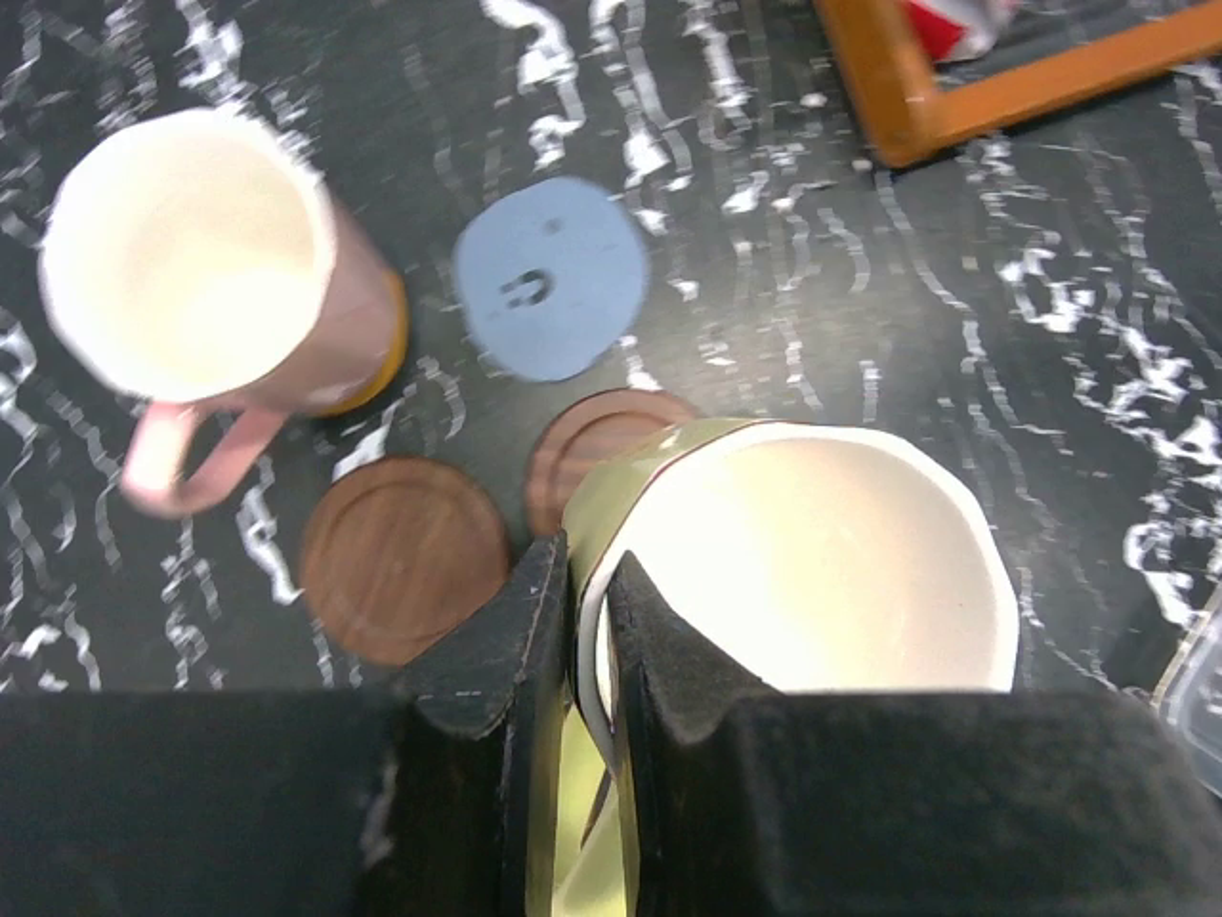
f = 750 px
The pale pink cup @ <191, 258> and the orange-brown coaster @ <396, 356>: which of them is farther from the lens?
the orange-brown coaster

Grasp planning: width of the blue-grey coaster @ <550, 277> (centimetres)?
8.4 centimetres

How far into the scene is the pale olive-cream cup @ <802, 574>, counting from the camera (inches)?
7.1 inches

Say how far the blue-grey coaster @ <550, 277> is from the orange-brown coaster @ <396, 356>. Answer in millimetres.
75 millimetres

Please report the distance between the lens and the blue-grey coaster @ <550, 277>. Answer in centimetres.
32.8 centimetres

